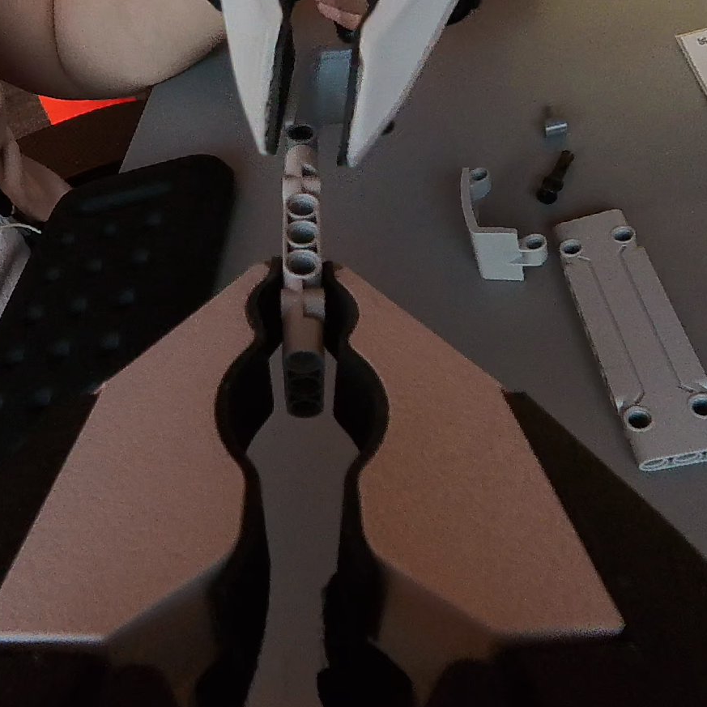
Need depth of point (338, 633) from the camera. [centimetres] About 18.1 cm.
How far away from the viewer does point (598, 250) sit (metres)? About 0.216 m.
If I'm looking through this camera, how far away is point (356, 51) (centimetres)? About 14.2 cm.
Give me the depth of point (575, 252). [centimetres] About 22.4 cm.
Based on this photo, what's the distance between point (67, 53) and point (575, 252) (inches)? About 12.5 in.
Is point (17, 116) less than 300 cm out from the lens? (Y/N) Y.
